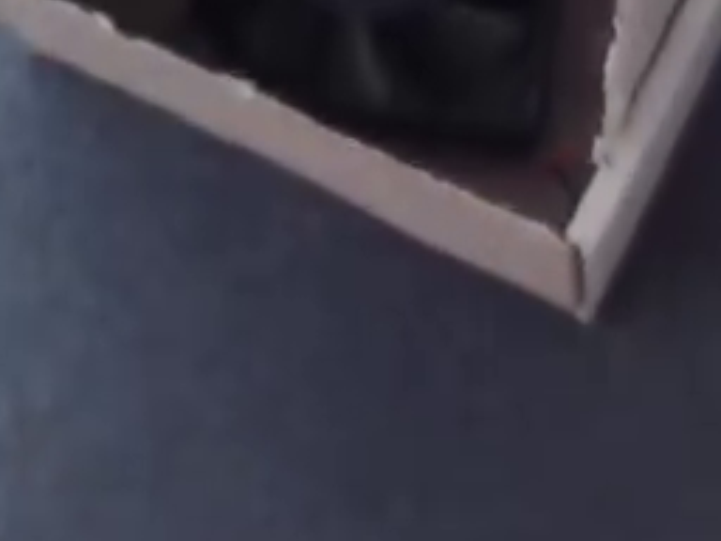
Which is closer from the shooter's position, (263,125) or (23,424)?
(263,125)

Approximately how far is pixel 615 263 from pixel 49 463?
0.156 meters

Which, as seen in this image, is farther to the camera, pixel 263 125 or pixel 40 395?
pixel 40 395

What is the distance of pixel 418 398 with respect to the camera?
391mm

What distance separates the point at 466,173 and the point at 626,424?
7.5cm

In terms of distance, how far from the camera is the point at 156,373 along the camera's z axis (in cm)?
40.2

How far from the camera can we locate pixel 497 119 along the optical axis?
0.377 m

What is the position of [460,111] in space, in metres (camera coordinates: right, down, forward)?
(0.024, -0.039, 0.378)

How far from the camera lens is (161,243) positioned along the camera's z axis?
16.08 inches

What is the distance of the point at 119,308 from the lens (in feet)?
1.335

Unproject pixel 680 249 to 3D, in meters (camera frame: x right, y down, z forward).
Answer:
(0.081, -0.006, 0.390)

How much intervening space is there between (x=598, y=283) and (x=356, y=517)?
0.086m

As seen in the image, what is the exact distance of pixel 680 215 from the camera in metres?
0.391

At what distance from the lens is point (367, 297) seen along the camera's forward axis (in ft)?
1.306

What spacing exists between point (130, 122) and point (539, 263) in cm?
13.1

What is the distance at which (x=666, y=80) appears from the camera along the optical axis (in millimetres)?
315

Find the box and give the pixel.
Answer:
[266,133]
